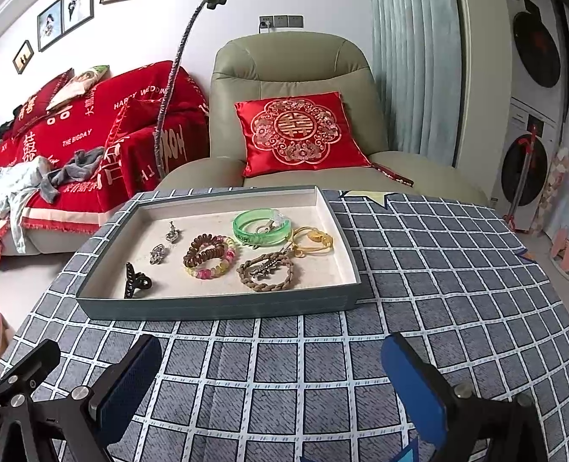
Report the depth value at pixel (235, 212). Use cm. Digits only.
39.8
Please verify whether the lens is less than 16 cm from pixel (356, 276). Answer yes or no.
no
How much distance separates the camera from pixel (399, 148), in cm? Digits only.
112.3
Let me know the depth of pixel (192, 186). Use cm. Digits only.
64.7
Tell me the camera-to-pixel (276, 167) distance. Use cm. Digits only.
81.1
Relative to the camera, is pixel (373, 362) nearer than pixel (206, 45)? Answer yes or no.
yes
